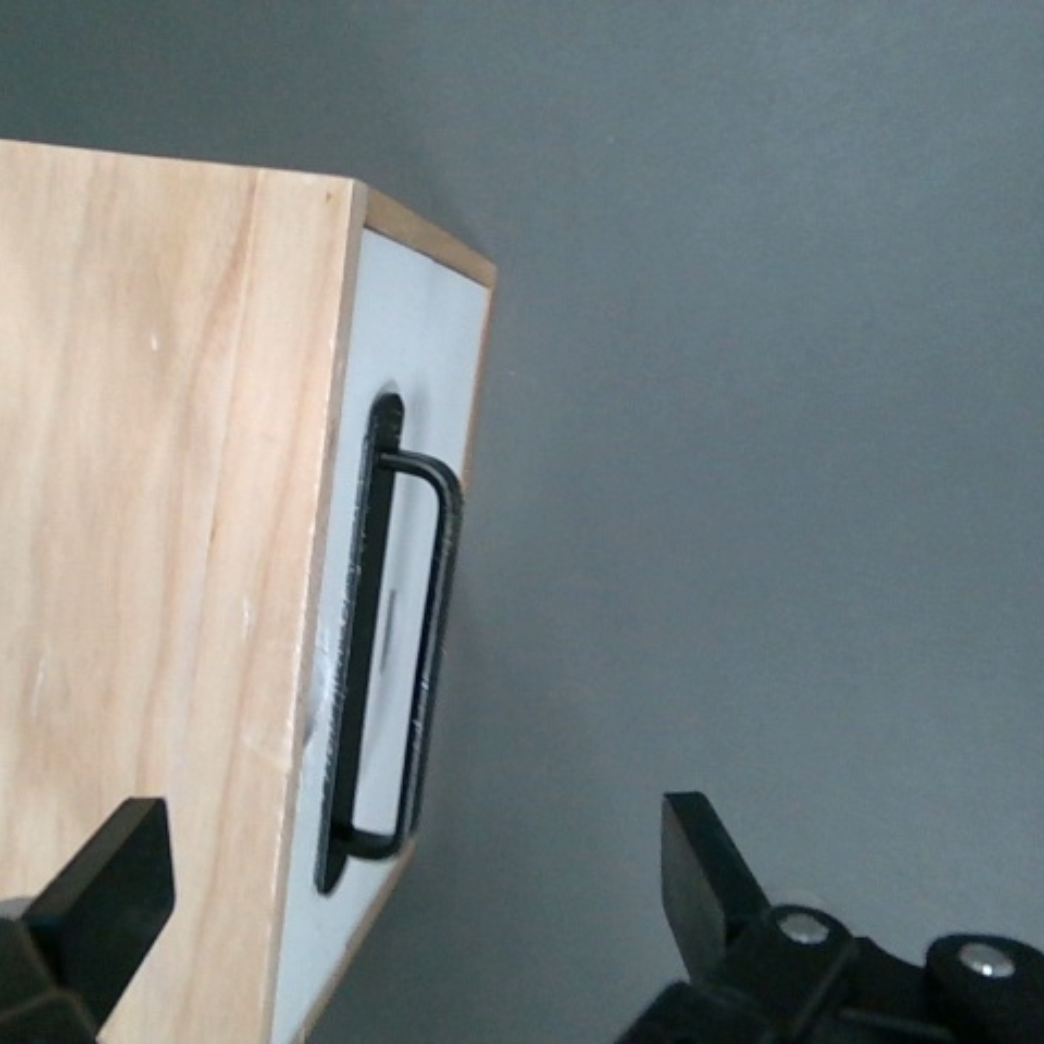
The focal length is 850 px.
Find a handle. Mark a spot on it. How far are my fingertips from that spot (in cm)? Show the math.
Where the fingertips would meet: at (419, 850), depth ≈ 16.4 cm
Handle: at (346, 842), depth ≈ 34.1 cm
Forward = object depth - fingertip depth = 34.1 - 16.4 = 17.7 cm
Right of the fingertips ≈ -4.0 cm
Down from the fingertips ≈ 6.4 cm
Straight-line distance = √(forward² + right² + down²) = √(17.7² + (-4.0)² + 6.4²) = 19.2 cm
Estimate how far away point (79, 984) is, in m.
0.116
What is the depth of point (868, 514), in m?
0.427
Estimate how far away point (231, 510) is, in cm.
27.2
